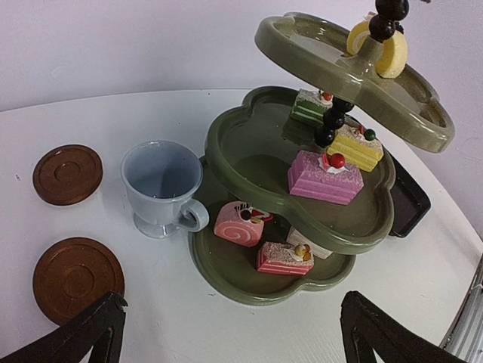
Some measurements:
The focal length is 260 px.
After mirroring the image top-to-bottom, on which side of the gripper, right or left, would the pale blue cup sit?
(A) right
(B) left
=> B
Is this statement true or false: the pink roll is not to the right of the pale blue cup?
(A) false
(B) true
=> A
